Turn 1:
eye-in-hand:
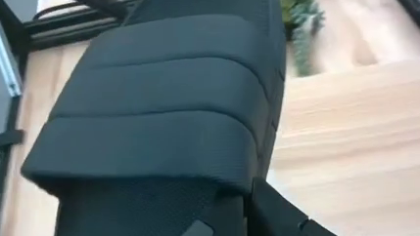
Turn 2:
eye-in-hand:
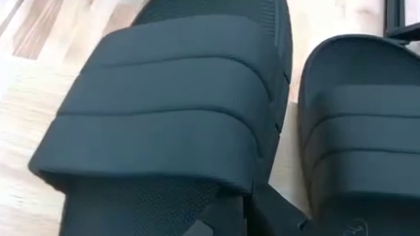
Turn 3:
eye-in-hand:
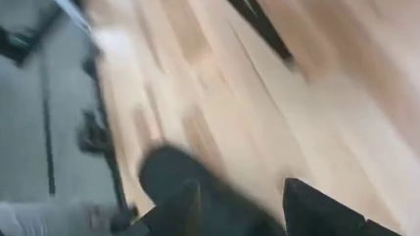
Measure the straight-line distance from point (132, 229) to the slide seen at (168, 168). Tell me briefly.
As the crow flies, point (132, 229) to the slide seen at (168, 168) is 35 centimeters.
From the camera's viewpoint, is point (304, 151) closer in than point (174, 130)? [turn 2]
No.
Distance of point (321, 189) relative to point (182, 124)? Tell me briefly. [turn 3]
The direct distance between point (182, 124) and point (321, 189) works out to 22 centimeters.
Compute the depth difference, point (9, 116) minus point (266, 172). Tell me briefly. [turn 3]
Taking point (266, 172) as the reference, point (9, 116) is farther away by 250 centimeters.
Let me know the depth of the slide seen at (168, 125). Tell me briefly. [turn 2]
Relative to the camera, the slide seen at (168, 125) sits at a depth of 12 centimeters.
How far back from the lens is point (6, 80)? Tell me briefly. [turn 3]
Measured from the camera, point (6, 80) is 315 centimeters away.
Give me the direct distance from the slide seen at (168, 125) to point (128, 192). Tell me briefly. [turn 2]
The distance separating the slide seen at (168, 125) and point (128, 192) is roughly 3 centimeters.
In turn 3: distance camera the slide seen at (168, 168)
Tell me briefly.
Measured from the camera, the slide seen at (168, 168) is 42 centimeters away.
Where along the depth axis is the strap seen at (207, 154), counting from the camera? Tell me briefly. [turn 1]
Measured from the camera, the strap seen at (207, 154) is 11 centimeters away.
